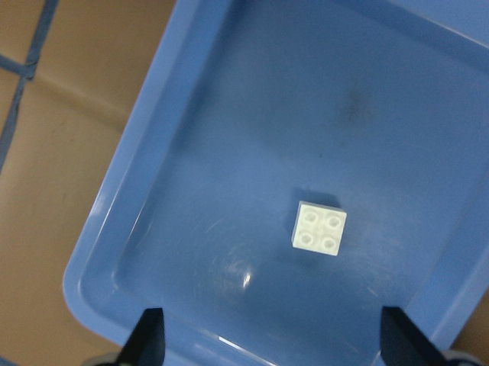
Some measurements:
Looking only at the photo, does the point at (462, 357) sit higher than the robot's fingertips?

no

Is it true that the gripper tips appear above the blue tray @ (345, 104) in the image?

no

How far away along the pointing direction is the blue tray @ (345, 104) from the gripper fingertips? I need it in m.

0.115 m

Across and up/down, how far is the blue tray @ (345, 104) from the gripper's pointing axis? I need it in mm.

62 mm right, 106 mm up

